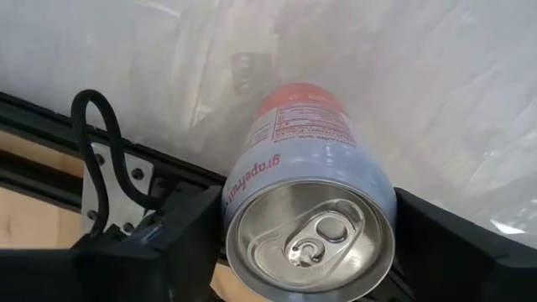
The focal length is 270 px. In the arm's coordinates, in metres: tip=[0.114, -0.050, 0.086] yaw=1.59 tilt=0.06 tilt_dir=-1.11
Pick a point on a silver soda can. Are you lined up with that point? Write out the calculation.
Silver soda can: pixel (310, 210)
Going straight down, the gripper lands at: (296, 201)
Error right in the image: about 0.004 m
Error up in the image: about 0.010 m (as if seen from straight overhead; perspective puts the point's pixel below the landing spot)
Image right, in the arm's axes = (cos(yaw), sin(yaw)) = (cos(1.59), sin(1.59)) = (-0.019, 1.000)
Image up, in the arm's axes = (-sin(yaw), cos(yaw)) = (-1.000, -0.019)
Move = error right * image right + error up * image up = 0.004 * (-0.019, 1.000) + 0.010 * (-1.000, -0.019) = (-0.010, 0.004) m
Goal = tip + move = (0.114, -0.050) + (-0.010, 0.004) = (0.104, -0.046) m
Distance to move = sqrt((-0.010)^2 + 0.004^2) = 0.011 m
Lined up (within 0.02 m)? 0.011 < 0.02, so yes
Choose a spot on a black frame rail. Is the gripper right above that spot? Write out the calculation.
Black frame rail: pixel (50, 126)
Going straight down, the gripper lands at: (296, 201)
Error right in the image: about -0.181 m
Error up in the image: about 0.004 m
Image right, in the arm's axes = (cos(yaw), sin(yaw)) = (cos(1.59), sin(1.59)) = (-0.019, 1.000)
Image up, in the arm's axes = (-sin(yaw), cos(yaw)) = (-1.000, -0.019)
Move = error right * image right + error up * image up = -0.181 * (-0.019, 1.000) + 0.004 * (-1.000, -0.019) = (-0.001, -0.181) m
Goal = tip + move = (0.114, -0.050) + (-0.001, -0.181) = (0.113, -0.231) m
Distance to move = sqrt((-0.001)^2 + (-0.181)^2) = 0.181 m
Lined up (within 0.02 m)? 0.181 >= 0.02, so no
